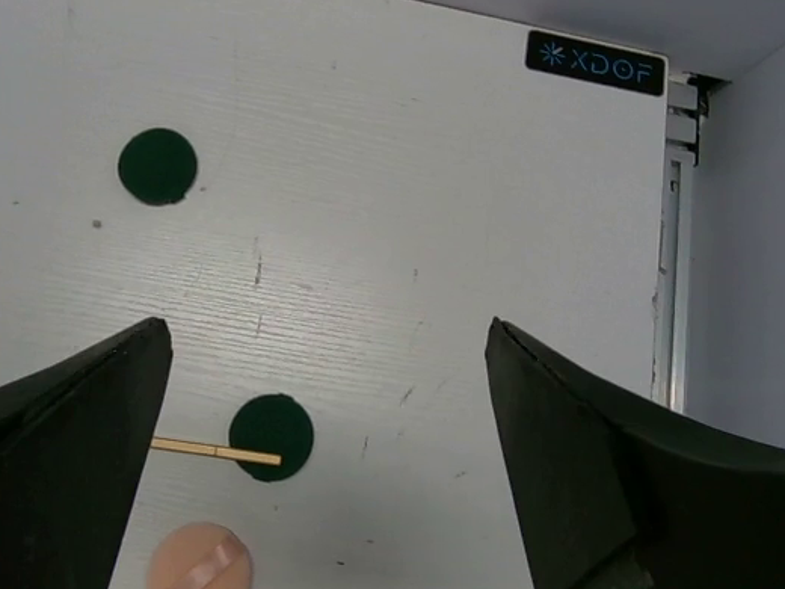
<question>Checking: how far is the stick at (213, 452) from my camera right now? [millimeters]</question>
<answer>363</answer>
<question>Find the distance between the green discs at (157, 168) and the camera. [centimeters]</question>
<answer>40.4</answer>
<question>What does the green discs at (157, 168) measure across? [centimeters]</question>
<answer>5.3</answer>
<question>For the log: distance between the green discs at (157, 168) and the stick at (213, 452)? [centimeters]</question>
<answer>19.2</answer>
